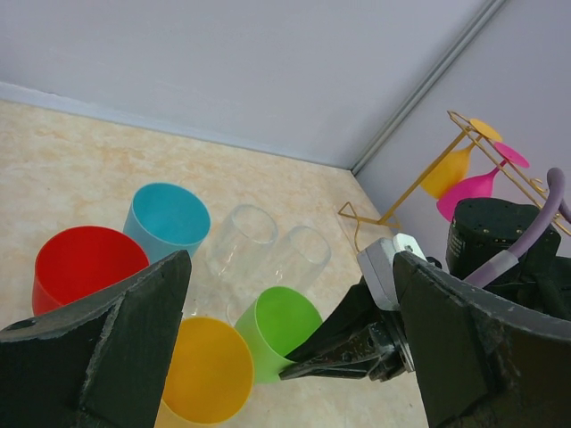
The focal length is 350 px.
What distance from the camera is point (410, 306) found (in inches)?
5.02

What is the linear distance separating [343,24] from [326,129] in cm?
28.0

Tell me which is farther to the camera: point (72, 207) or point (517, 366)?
point (72, 207)

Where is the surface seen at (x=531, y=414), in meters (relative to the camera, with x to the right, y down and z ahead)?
(0.047, 0.039, 0.067)

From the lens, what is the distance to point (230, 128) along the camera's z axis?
82.1cm

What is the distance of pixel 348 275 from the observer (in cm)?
71.6

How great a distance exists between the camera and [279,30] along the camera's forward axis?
27.02 inches

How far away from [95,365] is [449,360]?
0.298 ft

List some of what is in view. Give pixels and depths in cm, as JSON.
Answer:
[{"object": "rack", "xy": [398, 203], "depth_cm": 81.3}]

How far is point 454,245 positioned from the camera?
0.272 metres

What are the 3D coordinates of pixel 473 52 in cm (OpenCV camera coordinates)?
(46.1, -40.9, 86.7)

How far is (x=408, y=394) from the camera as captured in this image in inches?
22.78

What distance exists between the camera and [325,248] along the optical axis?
43.2 cm

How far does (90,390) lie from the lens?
7.8 cm

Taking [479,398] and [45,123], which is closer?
[479,398]

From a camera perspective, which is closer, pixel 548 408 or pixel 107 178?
pixel 548 408

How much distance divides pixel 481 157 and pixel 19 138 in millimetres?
944

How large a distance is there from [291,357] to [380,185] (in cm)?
83.2
